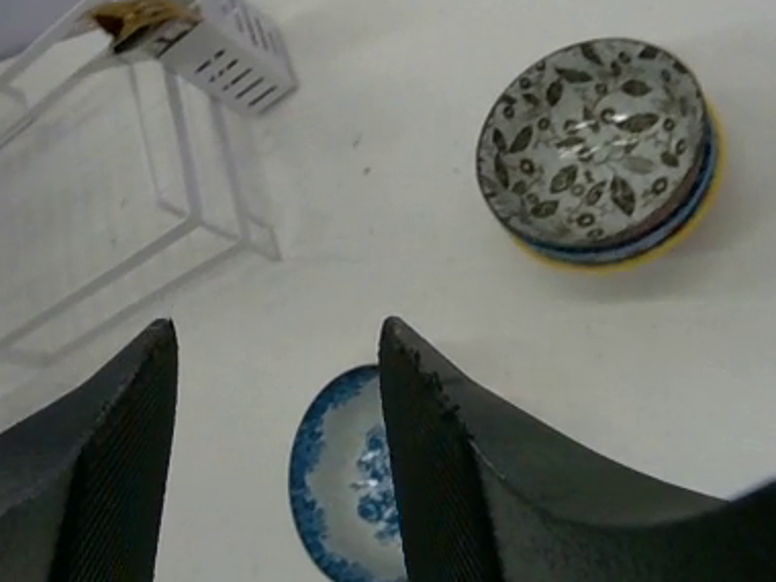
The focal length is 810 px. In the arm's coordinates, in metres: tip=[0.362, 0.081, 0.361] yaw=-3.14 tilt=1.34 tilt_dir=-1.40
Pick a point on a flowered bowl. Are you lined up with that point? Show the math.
Flowered bowl: at (342, 487)
Going straight down, the gripper lands at: (683, 474)
Offset right in the picture ≈ -0.179 m
Offset up in the picture ≈ 0.000 m
Picture right, in the arm's axes = (cos(yaw), sin(yaw)) = (cos(-3.14), sin(-3.14)) = (-1.000, -0.002)
Picture up, in the arm's axes = (-sin(yaw), cos(yaw)) = (0.002, -1.000)
Move = offset right × picture right + offset up × picture up = -0.179 × (-1.000, -0.002) + 0.000 × (0.002, -1.000) = (0.179, 0.000) m
Goal = tip + move = (0.362, 0.081) + (0.179, 0.000) = (0.541, 0.081) m
Length of the move = √(0.179² + 0.000²) = 0.179 m
Lined up (within 0.02 m)? 0.179 ≥ 0.02, so no
